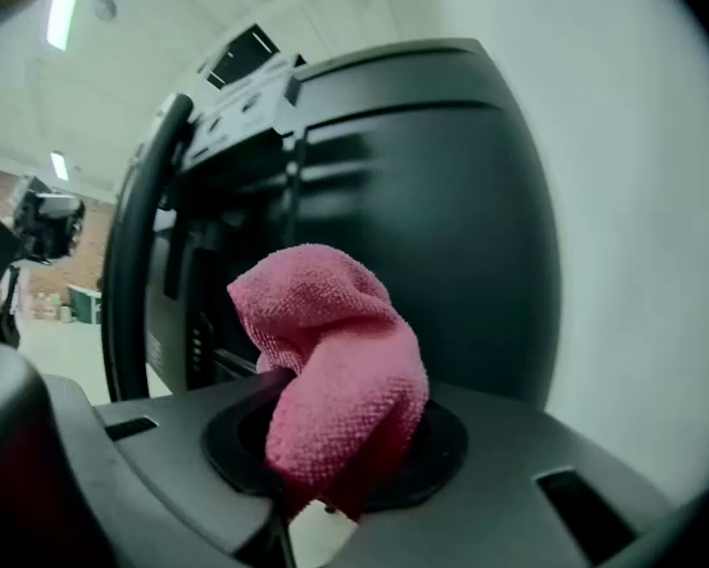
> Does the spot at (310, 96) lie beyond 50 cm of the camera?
No
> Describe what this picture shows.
A wrist or gripper camera view shows a crumpled pink cloth held in front of a large dark appliance-like machine with an open door, beside a pale wall in a room with ceiling lights.
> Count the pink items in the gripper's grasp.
One
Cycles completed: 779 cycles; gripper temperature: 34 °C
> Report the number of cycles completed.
779 cycles
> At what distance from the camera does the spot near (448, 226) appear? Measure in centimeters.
16.5 cm
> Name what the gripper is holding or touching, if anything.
A pink cloth
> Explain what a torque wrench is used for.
A torque wrench is used to tighten bolts or nuts to a specific torque.
